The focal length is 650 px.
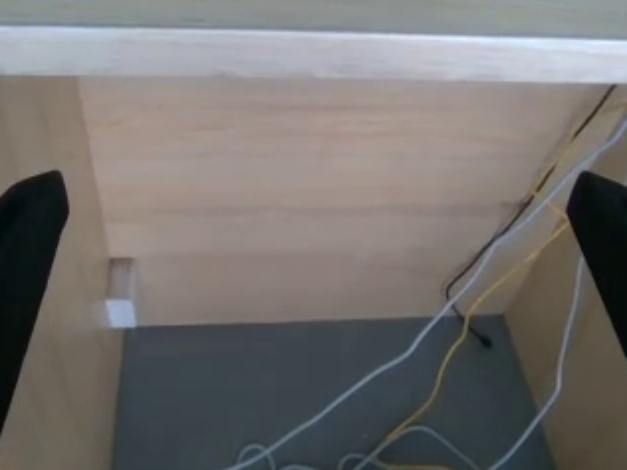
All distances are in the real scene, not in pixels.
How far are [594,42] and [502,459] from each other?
1005 mm

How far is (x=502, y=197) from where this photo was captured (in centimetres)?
103.3

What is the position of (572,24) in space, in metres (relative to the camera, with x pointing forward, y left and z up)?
(0.245, -0.094, 0.077)

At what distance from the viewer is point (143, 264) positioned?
3.396 ft

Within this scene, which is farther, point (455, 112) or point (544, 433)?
point (544, 433)

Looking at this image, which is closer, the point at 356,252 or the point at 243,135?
the point at 243,135

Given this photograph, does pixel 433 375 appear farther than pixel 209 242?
Yes

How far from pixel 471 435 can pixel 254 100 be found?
69.0 centimetres

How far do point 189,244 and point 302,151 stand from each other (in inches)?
9.90

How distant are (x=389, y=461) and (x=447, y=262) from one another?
34.5cm

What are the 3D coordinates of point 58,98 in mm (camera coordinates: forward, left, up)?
(667, 271, 143)

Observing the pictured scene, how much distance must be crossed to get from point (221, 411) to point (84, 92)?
57.8 cm

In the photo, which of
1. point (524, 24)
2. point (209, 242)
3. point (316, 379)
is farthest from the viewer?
point (316, 379)

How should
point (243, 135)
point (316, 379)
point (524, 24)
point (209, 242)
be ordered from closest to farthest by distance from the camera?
1. point (524, 24)
2. point (243, 135)
3. point (209, 242)
4. point (316, 379)

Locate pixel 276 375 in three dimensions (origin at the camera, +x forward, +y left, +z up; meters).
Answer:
(1.136, 0.069, -0.245)

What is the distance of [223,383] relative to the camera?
1112 mm

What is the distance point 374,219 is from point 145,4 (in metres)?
0.83

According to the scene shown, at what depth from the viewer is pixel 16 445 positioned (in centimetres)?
52.0

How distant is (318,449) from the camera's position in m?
1.08

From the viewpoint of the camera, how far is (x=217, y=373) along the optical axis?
1119 mm

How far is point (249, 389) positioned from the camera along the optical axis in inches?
43.90

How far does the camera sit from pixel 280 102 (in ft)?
2.73

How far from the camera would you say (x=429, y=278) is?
1.17 m
